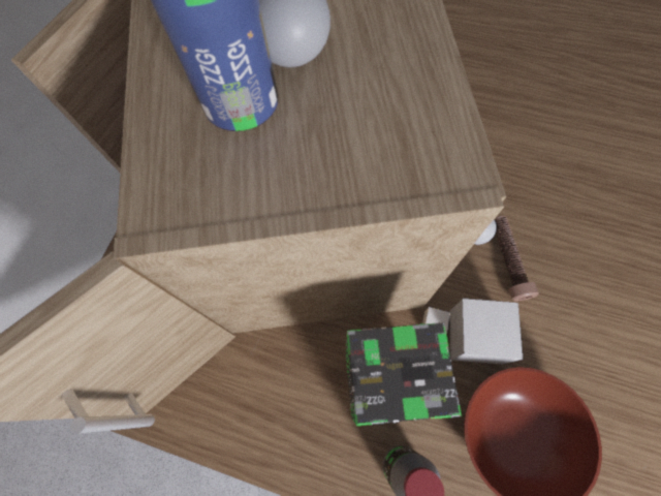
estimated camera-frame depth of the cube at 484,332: 436 mm
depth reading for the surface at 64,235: 753 mm
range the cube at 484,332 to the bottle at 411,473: 174 mm
